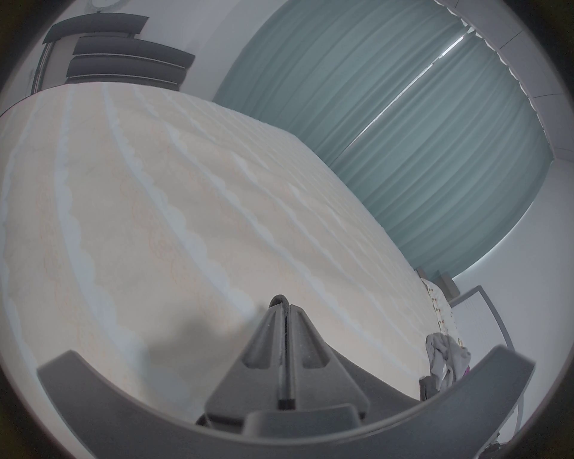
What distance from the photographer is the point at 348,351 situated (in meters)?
0.141

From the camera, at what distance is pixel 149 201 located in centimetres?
10.7

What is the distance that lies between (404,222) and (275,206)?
1.444m

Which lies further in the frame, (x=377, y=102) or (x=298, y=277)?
(x=377, y=102)

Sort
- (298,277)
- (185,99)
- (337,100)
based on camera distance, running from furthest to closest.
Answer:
1. (337,100)
2. (185,99)
3. (298,277)

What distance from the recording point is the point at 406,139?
0.947 metres

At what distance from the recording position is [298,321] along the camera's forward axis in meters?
0.074

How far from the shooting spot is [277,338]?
6.3cm

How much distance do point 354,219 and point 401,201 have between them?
0.998m

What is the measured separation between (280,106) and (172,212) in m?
1.616

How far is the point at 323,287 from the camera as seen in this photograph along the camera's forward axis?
186 millimetres

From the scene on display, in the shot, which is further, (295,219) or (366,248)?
(366,248)

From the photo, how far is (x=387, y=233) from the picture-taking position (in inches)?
50.49

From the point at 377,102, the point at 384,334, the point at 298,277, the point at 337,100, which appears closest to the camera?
the point at 298,277

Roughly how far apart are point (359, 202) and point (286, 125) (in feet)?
3.267

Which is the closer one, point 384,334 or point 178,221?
point 178,221

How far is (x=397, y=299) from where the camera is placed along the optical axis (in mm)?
346

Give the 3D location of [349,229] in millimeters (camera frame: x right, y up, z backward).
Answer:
(173, 0, -403)

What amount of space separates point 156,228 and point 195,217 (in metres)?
0.038

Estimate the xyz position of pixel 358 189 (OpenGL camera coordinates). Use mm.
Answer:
(635, 342, -1258)

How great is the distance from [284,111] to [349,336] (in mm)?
1657

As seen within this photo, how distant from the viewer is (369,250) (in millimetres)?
414

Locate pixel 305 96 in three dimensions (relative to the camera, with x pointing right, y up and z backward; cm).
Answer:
(17.5, 119.0, -112.8)
